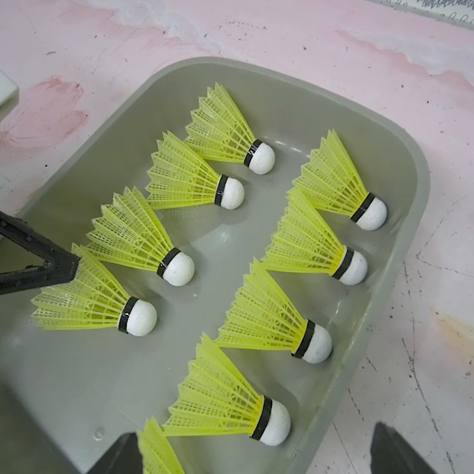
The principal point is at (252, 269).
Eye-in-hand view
Suppose the fingertips of the gripper sit at the origin. Along the camera axes, x forward, y right, z up, where is the shuttlecocks, in centimetres?
=> (11.7, 0.4, 1.9)
